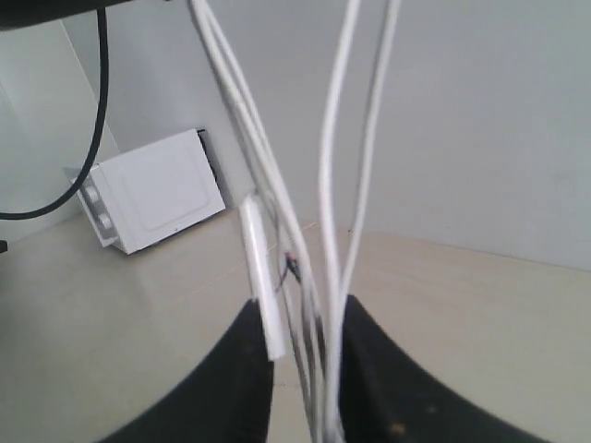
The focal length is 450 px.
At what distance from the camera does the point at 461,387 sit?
460 millimetres

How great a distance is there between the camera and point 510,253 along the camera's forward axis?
0.641m

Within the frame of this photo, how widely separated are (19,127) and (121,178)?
32.10 inches

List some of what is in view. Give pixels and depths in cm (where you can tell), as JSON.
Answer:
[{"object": "white box", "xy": [152, 189], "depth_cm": 120.7}, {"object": "inline remote", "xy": [260, 278]}, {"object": "strands", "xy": [327, 185]}]

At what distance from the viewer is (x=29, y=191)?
1.734 m

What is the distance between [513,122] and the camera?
0.555 meters

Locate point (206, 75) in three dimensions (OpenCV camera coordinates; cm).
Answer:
(-21.8, -32.0, 113.3)

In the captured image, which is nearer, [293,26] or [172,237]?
[293,26]

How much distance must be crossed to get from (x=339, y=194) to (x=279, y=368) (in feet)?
1.341

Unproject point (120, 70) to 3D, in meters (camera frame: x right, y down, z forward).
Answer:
(-0.615, -0.473, 1.622)

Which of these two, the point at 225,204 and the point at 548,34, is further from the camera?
the point at 225,204

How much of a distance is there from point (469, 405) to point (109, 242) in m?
1.280

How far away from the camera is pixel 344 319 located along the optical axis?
0.103 m

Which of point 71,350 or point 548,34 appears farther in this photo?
point 71,350

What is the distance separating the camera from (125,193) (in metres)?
1.169

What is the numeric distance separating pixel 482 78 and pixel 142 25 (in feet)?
3.521

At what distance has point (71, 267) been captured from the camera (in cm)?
123.5

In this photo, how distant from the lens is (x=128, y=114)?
1.785m
